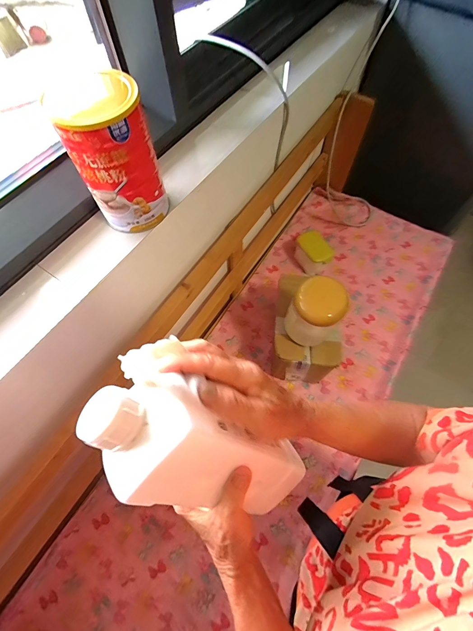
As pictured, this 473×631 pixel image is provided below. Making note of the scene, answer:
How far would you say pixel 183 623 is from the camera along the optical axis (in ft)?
1.947

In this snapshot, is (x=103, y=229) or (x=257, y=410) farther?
(x=103, y=229)

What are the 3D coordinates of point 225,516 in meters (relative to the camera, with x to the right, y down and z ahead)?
(-0.009, 0.171, 0.253)

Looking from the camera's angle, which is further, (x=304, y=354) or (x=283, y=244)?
(x=283, y=244)

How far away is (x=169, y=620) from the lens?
0.590 meters

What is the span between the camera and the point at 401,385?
5.102 feet

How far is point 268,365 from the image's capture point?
2.646ft

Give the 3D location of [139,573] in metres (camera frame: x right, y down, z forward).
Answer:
(-0.203, 0.541, 0.622)

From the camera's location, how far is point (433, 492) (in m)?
0.252

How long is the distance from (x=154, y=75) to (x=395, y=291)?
2.632ft

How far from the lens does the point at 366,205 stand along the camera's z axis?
3.279 feet

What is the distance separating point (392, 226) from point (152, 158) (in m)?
0.877

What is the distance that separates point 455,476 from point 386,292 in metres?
0.732

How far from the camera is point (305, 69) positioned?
2.991 ft

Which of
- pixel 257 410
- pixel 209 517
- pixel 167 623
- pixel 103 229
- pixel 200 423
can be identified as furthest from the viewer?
pixel 167 623

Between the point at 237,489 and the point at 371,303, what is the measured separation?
0.769m

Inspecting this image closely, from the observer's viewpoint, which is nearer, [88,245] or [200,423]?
[200,423]

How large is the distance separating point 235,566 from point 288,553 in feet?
1.545

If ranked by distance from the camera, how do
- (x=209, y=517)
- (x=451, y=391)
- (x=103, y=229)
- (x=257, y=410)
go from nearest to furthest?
(x=257, y=410) → (x=209, y=517) → (x=103, y=229) → (x=451, y=391)

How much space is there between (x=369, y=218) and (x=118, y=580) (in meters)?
1.186

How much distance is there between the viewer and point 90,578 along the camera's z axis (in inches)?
24.40

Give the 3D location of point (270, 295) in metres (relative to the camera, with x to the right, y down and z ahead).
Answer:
(0.100, -0.059, 0.869)

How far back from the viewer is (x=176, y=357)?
0.233m
